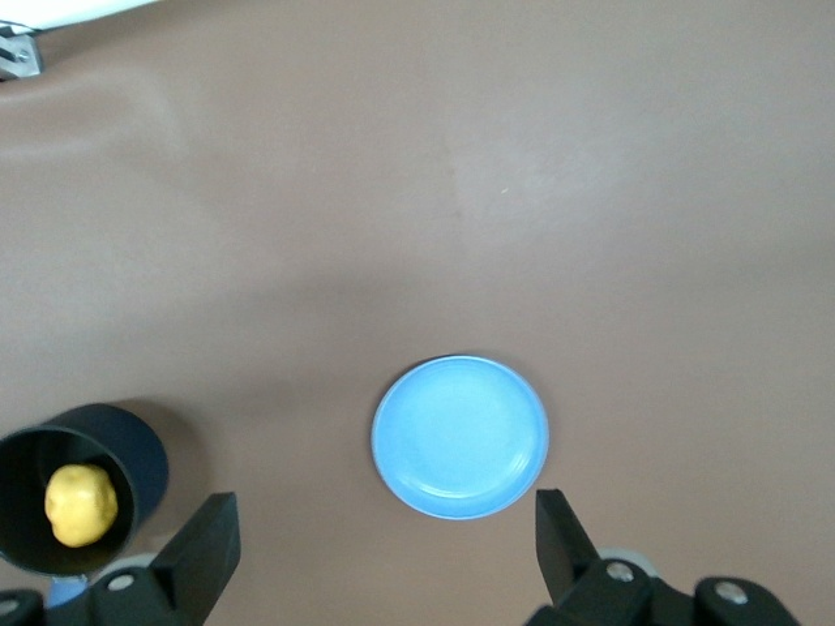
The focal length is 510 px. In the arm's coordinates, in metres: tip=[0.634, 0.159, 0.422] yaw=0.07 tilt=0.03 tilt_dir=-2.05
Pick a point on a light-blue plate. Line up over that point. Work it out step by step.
Light-blue plate: at (459, 433)
Spot straight below the gripper: (413, 315)
Gap right in the image ≈ 0.051 m
Gap up in the image ≈ -0.139 m
Image right, in the arm's axes = (cos(yaw), sin(yaw)) = (cos(0.07), sin(0.07)) = (0.998, 0.070)
Image up, in the arm's axes = (-sin(yaw), cos(yaw)) = (-0.070, 0.998)
Move = gap right × image right + gap up × image up = 0.051 × (0.998, 0.070) + (-0.139) × (-0.070, 0.998) = (0.061, -0.135) m
Goal = tip + move = (0.634, 0.159) + (0.061, -0.135) = (0.695, 0.024) m
Distance to move = √(0.061² + (-0.135)²) = 0.148 m
Already lined up (within 0.02 m)? 0.148 ≥ 0.02, so no
